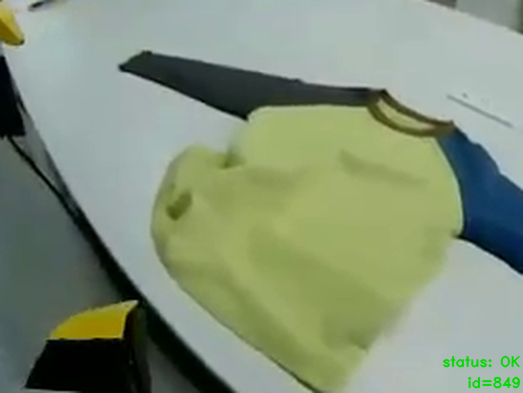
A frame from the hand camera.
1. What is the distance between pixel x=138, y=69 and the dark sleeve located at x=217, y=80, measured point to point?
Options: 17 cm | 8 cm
17 cm
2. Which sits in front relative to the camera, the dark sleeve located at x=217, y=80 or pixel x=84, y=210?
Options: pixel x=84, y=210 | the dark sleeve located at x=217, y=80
pixel x=84, y=210
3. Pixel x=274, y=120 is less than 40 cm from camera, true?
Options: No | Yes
No
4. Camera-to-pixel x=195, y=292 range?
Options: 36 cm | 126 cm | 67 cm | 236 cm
36 cm
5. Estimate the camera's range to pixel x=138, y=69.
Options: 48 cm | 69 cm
69 cm
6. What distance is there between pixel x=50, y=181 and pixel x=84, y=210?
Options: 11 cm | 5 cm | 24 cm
11 cm
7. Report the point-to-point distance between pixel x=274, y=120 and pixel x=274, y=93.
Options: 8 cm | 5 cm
8 cm
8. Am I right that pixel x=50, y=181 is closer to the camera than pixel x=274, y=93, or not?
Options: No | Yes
Yes
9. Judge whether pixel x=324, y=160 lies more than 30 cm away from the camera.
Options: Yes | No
Yes
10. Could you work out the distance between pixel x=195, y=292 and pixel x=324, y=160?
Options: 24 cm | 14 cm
24 cm
